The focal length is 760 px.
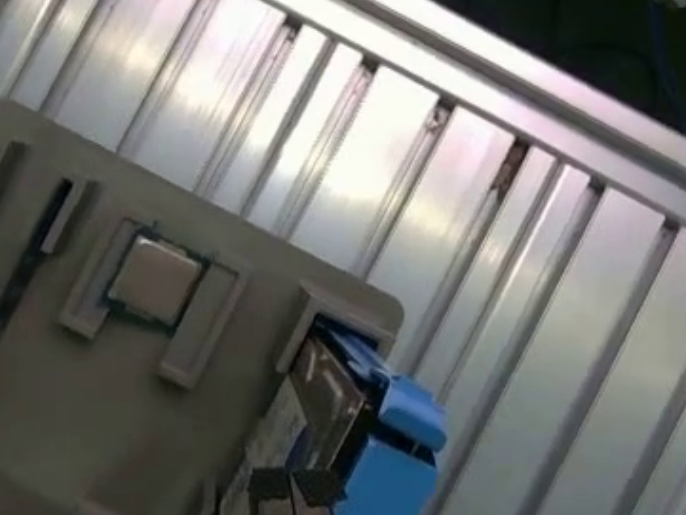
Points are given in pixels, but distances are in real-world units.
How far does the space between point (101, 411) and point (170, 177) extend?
0.108 m

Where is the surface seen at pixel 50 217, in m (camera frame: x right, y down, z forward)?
(-0.121, -0.016, 0.300)

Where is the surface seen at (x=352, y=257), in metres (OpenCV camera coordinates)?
(0.004, 0.000, 0.351)

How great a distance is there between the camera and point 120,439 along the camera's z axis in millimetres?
330

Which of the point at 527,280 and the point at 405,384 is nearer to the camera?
the point at 405,384

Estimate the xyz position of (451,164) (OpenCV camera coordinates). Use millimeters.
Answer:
(49, -43, 356)

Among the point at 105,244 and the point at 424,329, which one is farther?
the point at 424,329

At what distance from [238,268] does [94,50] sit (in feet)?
0.394

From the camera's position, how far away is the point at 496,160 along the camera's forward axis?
35.9cm

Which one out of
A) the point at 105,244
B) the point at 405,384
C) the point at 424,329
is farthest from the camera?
the point at 424,329

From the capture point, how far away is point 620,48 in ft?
4.037

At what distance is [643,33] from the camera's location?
1234mm

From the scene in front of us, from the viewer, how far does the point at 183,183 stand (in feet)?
1.104

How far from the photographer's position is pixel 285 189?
1.131ft

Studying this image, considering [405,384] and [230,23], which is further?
[230,23]

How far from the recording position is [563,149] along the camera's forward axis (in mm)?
363

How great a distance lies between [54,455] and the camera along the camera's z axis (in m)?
0.326

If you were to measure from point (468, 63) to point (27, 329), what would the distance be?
0.774ft

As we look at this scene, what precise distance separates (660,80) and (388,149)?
1.042m

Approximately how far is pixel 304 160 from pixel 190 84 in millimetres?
63

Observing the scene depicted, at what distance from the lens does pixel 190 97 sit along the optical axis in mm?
336

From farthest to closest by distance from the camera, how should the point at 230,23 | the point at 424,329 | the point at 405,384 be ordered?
the point at 424,329, the point at 230,23, the point at 405,384

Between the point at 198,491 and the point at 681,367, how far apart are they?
231 mm
